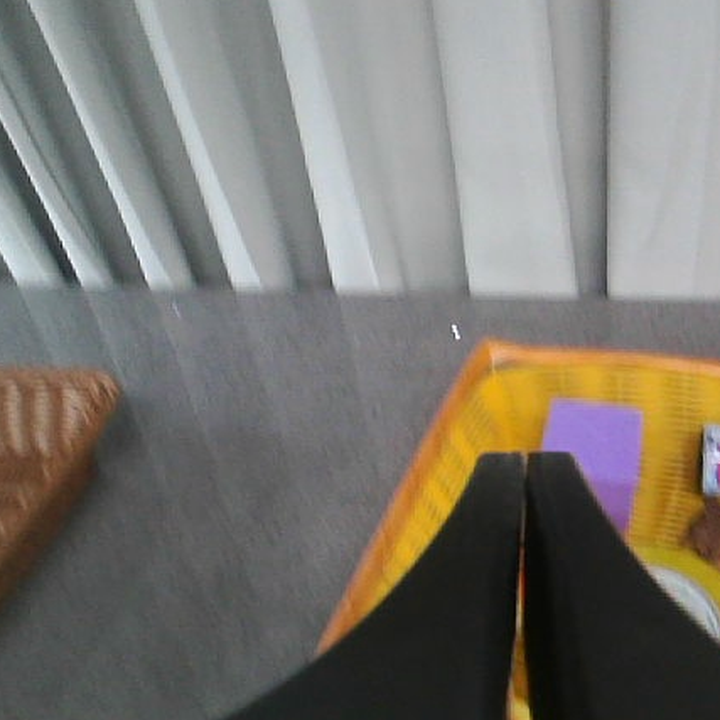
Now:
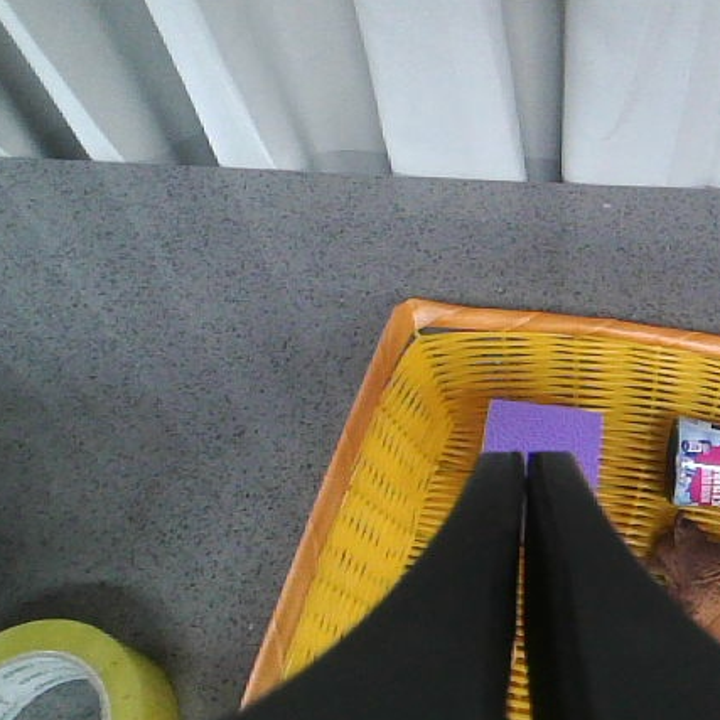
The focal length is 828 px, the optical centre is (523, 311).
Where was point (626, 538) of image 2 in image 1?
[666, 524]
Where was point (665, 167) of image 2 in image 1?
[689, 279]
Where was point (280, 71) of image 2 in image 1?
[393, 212]
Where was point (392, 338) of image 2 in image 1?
[471, 372]
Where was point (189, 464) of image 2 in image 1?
[303, 481]
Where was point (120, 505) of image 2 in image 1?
[245, 509]
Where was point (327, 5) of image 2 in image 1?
[434, 158]
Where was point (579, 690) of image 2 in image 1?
on the gripper
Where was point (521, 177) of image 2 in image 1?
[574, 291]
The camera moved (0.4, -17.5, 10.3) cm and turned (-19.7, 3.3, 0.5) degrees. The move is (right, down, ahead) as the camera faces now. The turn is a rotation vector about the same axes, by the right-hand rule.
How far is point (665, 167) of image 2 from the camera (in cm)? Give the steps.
In image 1: (689, 279)
Lens distortion: small
Corrected for the turn = (689, 279) rotated by (19.7, -3.3, -0.5) degrees = (649, -22)
Disparity in y = -22 - 167 = -189 px
Pixels from centre = -22 - 311 = -333 px
Depth = (focal length × move down - pixels from centre × move ahead) / disparity = (828 × (-17.5) - (-333) × 10.3) / (-189) = (-14490 - (-3429.9)) / (-189) = -11060.1 / (-189) = 58.5 cm
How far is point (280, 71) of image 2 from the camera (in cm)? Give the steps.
In image 1: (393, 212)
Lens distortion: small
Corrected for the turn = (393, 212) rotated by (19.7, -3.3, -0.5) degrees = (324, -104)
Disparity in y = -104 - 71 = -175 px
Pixels from centre = -104 - 311 = -415 px
Depth = (focal length × move down - pixels from centre × move ahead) / disparity = (828 × (-17.5) - (-415) × 10.3) / (-175) = (-14490 - (-4274.5)) / (-175) = -10215.5 / (-175) = 58.4 cm
